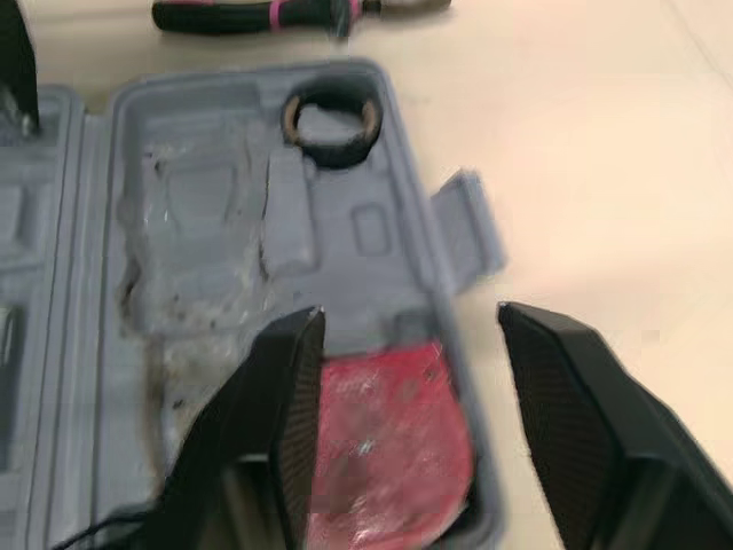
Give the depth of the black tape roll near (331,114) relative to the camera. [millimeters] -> roughly 205 millimeters
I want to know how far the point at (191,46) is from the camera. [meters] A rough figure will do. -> roughly 0.23 meters
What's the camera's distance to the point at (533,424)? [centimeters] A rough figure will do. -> roughly 8 centimeters
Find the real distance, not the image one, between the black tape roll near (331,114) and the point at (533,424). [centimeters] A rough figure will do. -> roughly 17 centimeters
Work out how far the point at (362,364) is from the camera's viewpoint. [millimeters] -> roughly 148 millimeters
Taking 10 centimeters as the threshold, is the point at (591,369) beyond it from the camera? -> no
